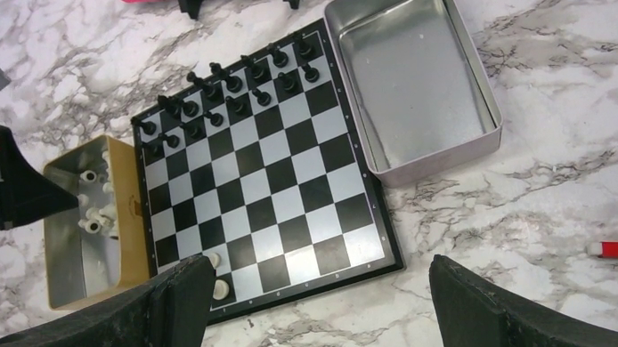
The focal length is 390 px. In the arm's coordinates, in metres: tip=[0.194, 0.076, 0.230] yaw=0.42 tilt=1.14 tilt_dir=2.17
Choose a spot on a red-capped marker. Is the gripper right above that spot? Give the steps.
Red-capped marker: pixel (605, 249)
Spot straight below the gripper: (417, 288)
Gap right in the image ~ 0.146 m
Gap up in the image ~ 0.025 m
Image right, in the arm's axes = (cos(yaw), sin(yaw)) = (cos(0.42), sin(0.42)) = (0.913, 0.408)
Image up, in the arm's axes = (-sin(yaw), cos(yaw)) = (-0.408, 0.913)
Move = gap right * image right + gap up * image up = 0.146 * (0.913, 0.408) + 0.025 * (-0.408, 0.913) = (0.123, 0.082) m
New position = tip + move = (0.194, 0.076) + (0.123, 0.082) = (0.317, 0.158) m
Distance to move = sqrt(0.123**2 + 0.082**2) = 0.148 m
Lined up (within 0.02 m)? 0.148 >= 0.02, so no
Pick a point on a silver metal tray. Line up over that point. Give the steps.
Silver metal tray: pixel (426, 113)
Spot straight below the gripper: (417, 288)
Gap right in the image ~ 0.021 m
Gap up in the image ~ 0.164 m
Image right, in the arm's axes = (cos(yaw), sin(yaw)) = (cos(0.42), sin(0.42)) = (0.913, 0.408)
Image up, in the arm's axes = (-sin(yaw), cos(yaw)) = (-0.408, 0.913)
Move = gap right * image right + gap up * image up = 0.021 * (0.913, 0.408) + 0.164 * (-0.408, 0.913) = (-0.048, 0.158) m
New position = tip + move = (0.194, 0.076) + (-0.048, 0.158) = (0.146, 0.234) m
Distance to move = sqrt((-0.048)**2 + 0.158**2) = 0.165 m
Lined up to begin with (within 0.02 m)? 0.165 >= 0.02, so no
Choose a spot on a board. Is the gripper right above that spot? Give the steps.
Board: pixel (261, 191)
Spot straight below the gripper: (417, 288)
Gap right in the image ~ -0.151 m
Gap up in the image ~ 0.103 m
Image right, in the arm's axes = (cos(yaw), sin(yaw)) = (cos(0.42), sin(0.42)) = (0.913, 0.408)
Image up, in the arm's axes = (-sin(yaw), cos(yaw)) = (-0.408, 0.913)
Move = gap right * image right + gap up * image up = -0.151 * (0.913, 0.408) + 0.103 * (-0.408, 0.913) = (-0.180, 0.032) m
New position = tip + move = (0.194, 0.076) + (-0.180, 0.032) = (0.014, 0.108) m
Distance to move = sqrt((-0.180)**2 + 0.032**2) = 0.183 m
Lined up (within 0.02 m)? 0.183 >= 0.02, so no
